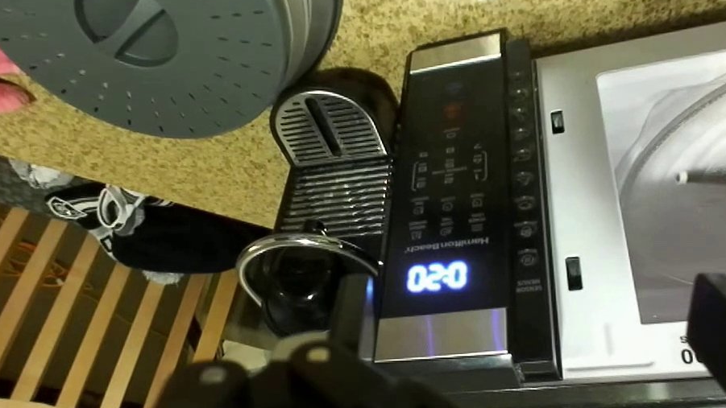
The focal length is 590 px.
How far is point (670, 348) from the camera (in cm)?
30.5
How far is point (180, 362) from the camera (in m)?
1.055
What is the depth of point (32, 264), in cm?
100.7
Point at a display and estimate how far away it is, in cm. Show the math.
Location: (434, 278)
Edge pixels: (407, 279), (467, 275)
Apparent span = √((467 - 407)² + (279 - 275)²) = 60 px
Real span ≈ 3.5 cm
Depth = focal length × real span / apparent span = 590 × 3.5 / 60 = 34.4 cm
